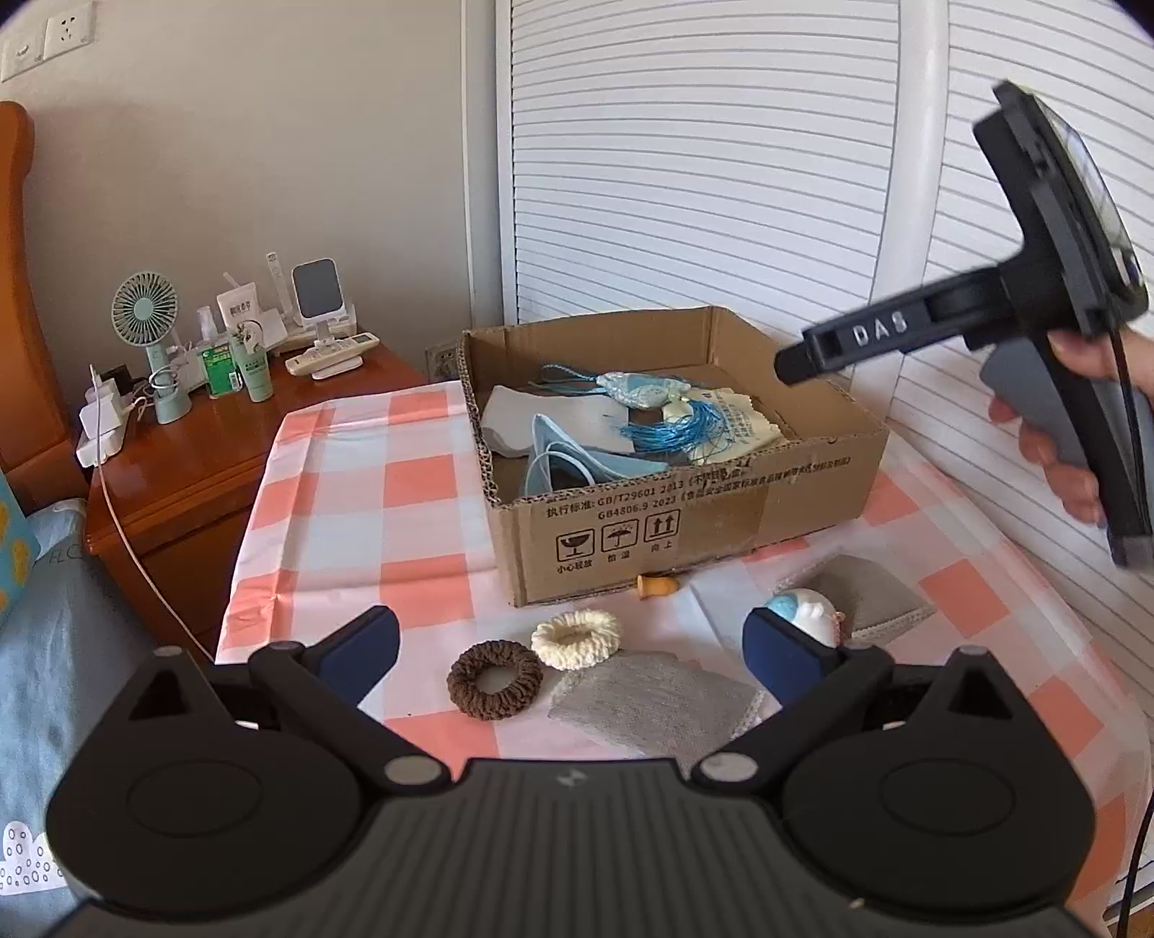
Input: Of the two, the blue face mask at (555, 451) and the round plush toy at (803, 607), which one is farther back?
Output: blue face mask
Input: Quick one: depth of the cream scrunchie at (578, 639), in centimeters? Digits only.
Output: 26.5
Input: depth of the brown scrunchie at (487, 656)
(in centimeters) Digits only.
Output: 25.9
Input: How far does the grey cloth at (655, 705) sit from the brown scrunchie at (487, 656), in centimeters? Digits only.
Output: 8.7
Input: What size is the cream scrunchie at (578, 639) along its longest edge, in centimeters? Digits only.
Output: 4.5
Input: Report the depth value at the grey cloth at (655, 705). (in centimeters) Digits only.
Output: 23.3
